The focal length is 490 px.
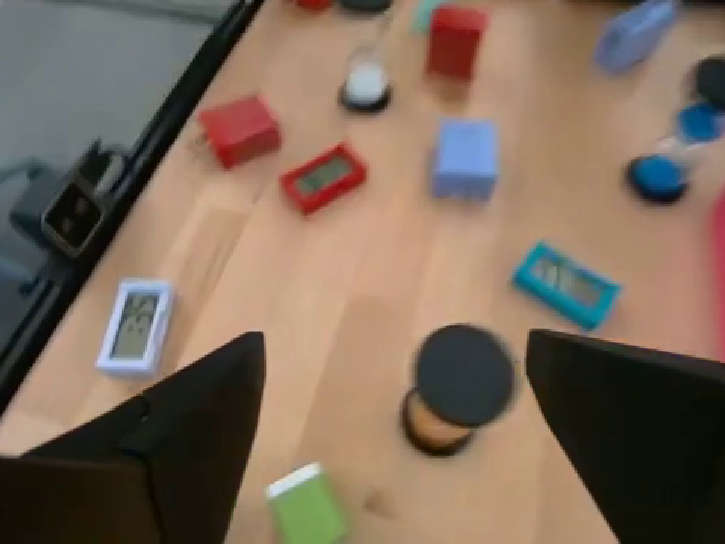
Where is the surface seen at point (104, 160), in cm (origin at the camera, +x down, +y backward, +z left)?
(-8.6, -37.6, 20.0)

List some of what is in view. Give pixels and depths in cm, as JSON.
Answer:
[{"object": "small green cube", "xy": [305, 499], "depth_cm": 25.5}, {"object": "teal flat block", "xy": [565, 283], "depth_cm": 33.8}, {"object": "white flat block", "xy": [135, 324], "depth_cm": 32.3}, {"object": "lavender cube", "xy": [464, 156], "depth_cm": 36.9}]

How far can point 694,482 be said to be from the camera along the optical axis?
0.063 meters

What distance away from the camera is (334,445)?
298mm

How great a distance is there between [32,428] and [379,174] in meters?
0.300

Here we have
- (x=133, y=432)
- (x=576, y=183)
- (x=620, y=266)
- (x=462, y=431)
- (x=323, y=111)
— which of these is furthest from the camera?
(x=323, y=111)

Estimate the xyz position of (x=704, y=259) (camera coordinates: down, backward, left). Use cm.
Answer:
(-0.9, -35.8, -24.9)

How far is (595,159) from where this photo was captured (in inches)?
15.93

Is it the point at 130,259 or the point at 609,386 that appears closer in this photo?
the point at 609,386

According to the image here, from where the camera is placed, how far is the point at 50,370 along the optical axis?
32.3 cm

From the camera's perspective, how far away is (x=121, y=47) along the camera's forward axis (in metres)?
1.750

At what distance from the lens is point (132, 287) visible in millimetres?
334

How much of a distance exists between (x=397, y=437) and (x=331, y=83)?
0.317m

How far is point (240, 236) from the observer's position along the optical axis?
1.218 ft

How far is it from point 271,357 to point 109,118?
1.560 metres

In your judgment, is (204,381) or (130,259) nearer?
(204,381)

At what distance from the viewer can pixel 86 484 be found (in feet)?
0.159

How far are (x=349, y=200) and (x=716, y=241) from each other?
0.901ft
